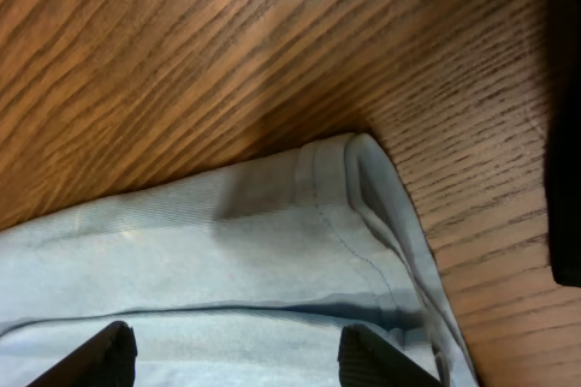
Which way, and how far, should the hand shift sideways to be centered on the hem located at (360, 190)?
0.039 metres right, approximately.
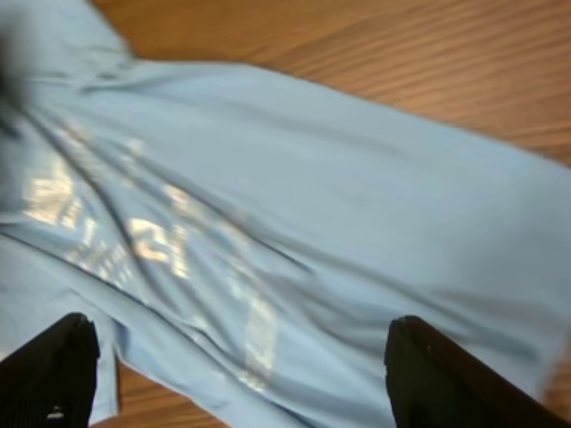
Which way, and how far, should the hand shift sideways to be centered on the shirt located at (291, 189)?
0.043 metres right, approximately.
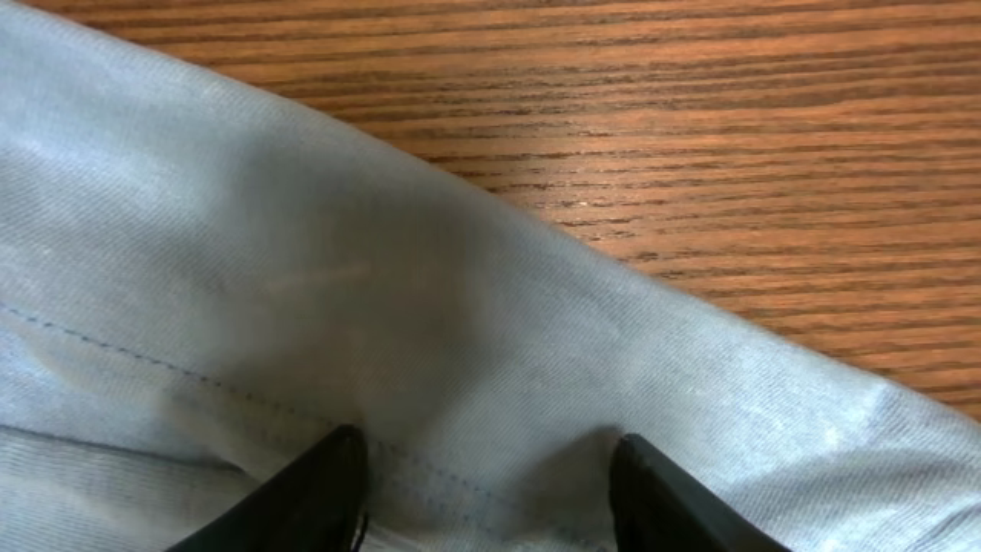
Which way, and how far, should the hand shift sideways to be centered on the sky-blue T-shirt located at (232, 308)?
0.049 metres left, approximately.
